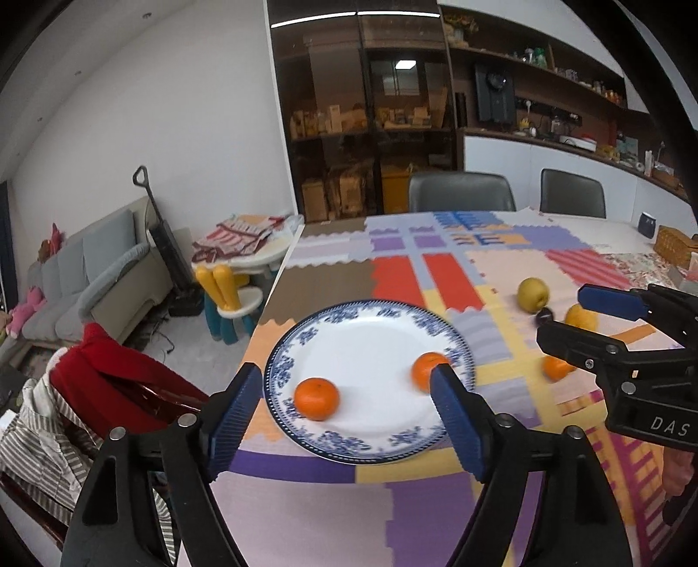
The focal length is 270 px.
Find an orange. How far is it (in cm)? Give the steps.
Position in the image: (316, 396)
Edges: (300, 382), (332, 414)
Size in pixels = √((332 - 300)² + (414 - 382)²) = 45 px
Physical size ≈ 3.8 cm
Depth = focal length · physical size / size in pixels = 270 · 3.8 / 45 = 22.8 cm
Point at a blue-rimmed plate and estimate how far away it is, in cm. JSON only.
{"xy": [360, 345], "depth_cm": 29.8}
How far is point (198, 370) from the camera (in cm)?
125.0
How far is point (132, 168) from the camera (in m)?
1.33
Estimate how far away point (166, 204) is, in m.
1.52
